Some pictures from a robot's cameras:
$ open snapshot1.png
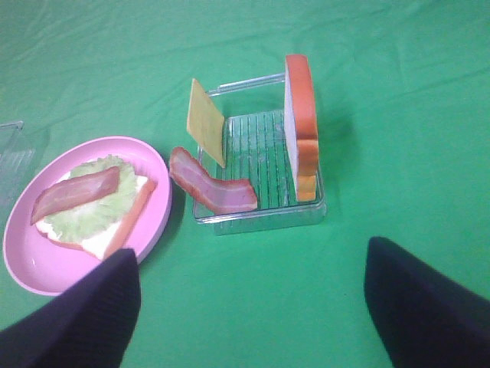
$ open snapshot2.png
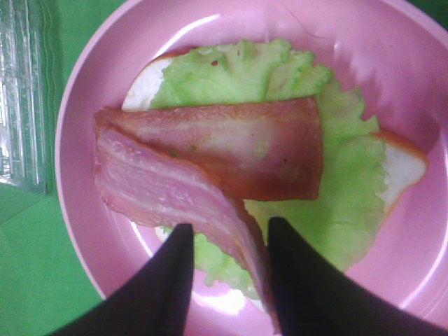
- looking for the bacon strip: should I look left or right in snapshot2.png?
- Left
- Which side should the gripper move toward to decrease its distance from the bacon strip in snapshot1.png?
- Left
